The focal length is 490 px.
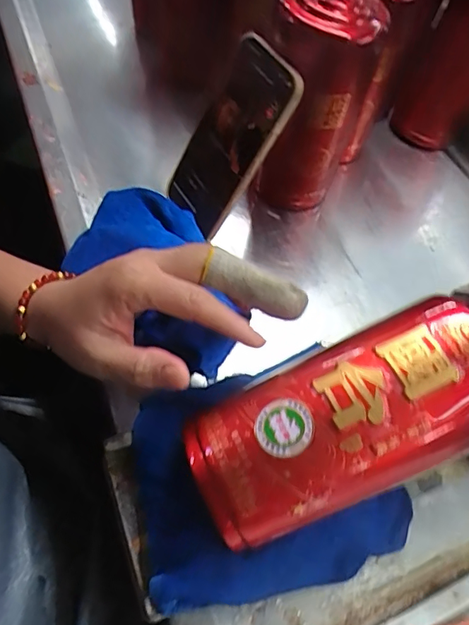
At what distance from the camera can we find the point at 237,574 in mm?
260

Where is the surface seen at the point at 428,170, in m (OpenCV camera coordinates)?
(0.224, -0.164, 0.566)

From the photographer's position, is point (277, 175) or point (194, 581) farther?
point (277, 175)

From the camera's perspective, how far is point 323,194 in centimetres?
47.3

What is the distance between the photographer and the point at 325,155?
0.406 meters

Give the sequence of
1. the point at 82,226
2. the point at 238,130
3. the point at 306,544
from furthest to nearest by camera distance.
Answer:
the point at 82,226 → the point at 238,130 → the point at 306,544

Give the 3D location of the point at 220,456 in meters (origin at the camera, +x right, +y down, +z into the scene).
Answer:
(-0.007, 0.071, 0.242)

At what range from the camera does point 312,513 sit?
0.815 ft

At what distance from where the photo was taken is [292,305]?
11.26 inches

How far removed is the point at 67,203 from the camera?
43.5 cm

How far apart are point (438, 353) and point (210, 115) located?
0.855 ft

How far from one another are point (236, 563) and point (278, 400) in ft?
0.304

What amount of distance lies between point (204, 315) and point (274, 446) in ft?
0.268

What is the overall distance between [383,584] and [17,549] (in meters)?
0.222

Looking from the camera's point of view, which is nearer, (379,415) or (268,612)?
(379,415)

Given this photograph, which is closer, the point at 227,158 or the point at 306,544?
the point at 306,544

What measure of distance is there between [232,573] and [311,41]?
0.351m

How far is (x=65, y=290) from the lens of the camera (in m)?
0.296

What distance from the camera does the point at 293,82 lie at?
0.337 m

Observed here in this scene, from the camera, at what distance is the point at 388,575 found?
31.4 centimetres

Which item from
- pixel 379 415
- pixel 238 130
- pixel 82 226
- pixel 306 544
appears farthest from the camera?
pixel 82 226

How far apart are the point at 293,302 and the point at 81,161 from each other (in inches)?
11.34

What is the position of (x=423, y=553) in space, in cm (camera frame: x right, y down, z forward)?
(12.5, 15.9, 32.3)
